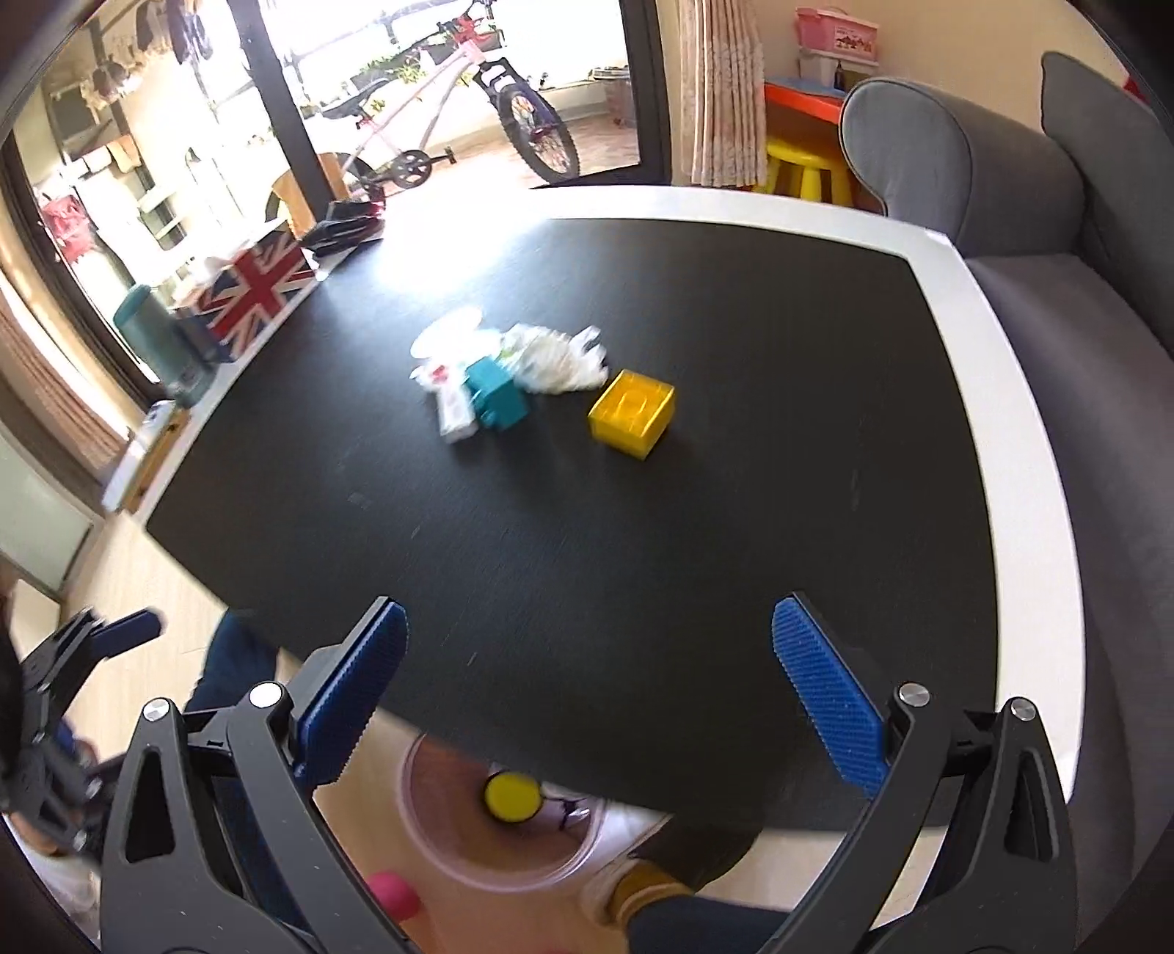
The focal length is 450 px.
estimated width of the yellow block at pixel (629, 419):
3.6 cm
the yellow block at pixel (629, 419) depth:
21.9 cm
